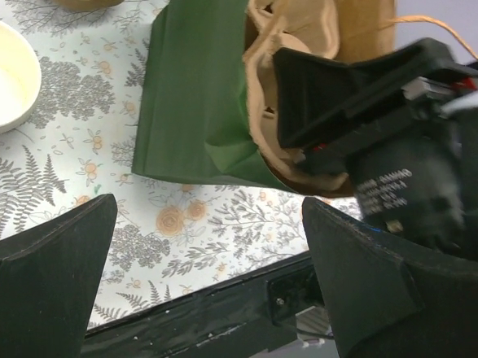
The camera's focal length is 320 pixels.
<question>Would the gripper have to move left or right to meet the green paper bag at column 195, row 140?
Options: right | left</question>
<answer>left</answer>
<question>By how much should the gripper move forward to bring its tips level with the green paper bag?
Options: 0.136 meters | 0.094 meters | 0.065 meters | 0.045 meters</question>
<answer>0.094 meters</answer>
